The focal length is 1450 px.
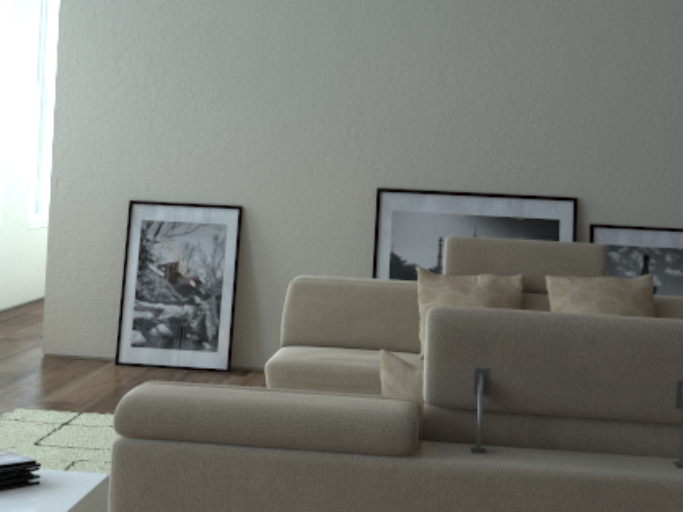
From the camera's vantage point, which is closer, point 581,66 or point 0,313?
point 581,66

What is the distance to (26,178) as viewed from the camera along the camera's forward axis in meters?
11.6

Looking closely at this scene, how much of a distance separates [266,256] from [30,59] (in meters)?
3.73

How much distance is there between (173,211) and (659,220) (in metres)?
2.90

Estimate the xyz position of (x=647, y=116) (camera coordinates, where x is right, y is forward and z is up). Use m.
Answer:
(1.80, 8.55, 0.82)

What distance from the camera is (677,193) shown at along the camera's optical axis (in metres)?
8.57

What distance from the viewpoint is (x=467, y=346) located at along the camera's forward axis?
3716mm

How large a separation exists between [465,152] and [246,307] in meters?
1.62

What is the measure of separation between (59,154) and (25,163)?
110 inches

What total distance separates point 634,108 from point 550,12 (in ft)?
2.47

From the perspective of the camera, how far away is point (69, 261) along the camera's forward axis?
29.2 ft

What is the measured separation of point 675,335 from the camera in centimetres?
367

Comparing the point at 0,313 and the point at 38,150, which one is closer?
the point at 0,313

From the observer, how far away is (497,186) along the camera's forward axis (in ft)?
28.4

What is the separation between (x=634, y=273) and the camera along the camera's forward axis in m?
8.55

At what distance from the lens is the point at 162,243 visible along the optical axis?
346 inches

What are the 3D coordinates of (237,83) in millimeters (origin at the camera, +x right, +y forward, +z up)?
(-636, 8743, 1047)

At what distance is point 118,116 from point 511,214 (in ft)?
8.07

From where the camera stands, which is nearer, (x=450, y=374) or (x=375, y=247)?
(x=450, y=374)

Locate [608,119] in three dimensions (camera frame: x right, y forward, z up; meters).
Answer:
(1.58, 8.57, 0.81)

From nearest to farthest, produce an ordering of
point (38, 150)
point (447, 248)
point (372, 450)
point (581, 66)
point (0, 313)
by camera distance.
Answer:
point (372, 450), point (447, 248), point (581, 66), point (0, 313), point (38, 150)

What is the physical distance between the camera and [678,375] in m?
3.69

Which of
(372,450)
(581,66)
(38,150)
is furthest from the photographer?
(38,150)
